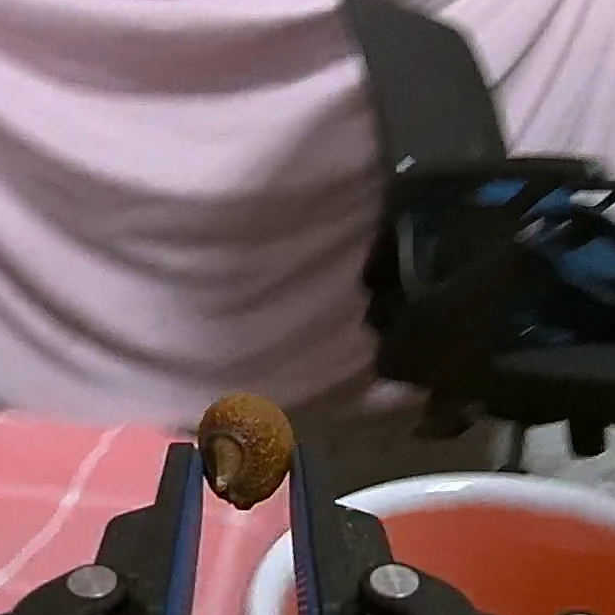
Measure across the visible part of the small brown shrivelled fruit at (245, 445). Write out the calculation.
Real size ~ 2.3 cm
Endpoints: (234, 393), (259, 504)
Size in the image = sqrt((259 - 234)**2 + (504 - 393)**2) = 114 px
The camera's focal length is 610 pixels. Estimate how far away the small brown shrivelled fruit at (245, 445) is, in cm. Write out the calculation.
Distance from the camera = focal length * real size / size in the image = 610 * 2.3 / 114 = 12.3 cm
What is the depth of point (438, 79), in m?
0.81
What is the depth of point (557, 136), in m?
0.99
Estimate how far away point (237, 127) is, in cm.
106.0
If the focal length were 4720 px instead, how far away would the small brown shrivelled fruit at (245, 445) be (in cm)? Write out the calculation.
Distance from the camera = focal length * real size / size in the image = 4720 * 2.3 / 114 = 95.2 cm
